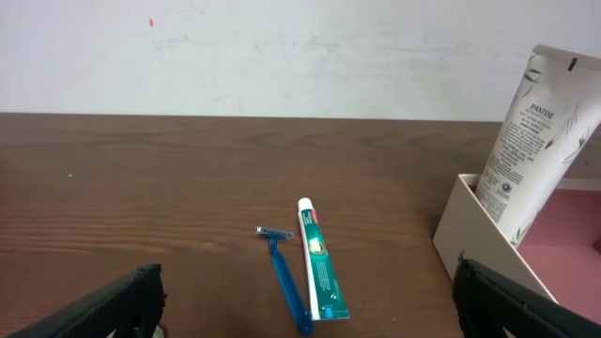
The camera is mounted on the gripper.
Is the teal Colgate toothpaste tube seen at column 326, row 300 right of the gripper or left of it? Right
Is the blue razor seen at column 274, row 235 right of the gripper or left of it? Left
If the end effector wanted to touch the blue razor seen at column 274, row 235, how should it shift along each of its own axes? Left by 3.0 centimeters, then down by 14.1 centimeters, then forward by 19.9 centimeters
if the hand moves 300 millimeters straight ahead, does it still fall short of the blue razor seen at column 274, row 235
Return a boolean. False
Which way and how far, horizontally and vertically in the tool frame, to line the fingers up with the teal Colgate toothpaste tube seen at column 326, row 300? Right by 2.1 centimeters, then down by 14.7 centimeters
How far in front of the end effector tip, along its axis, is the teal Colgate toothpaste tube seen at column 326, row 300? About 11.7 centimeters
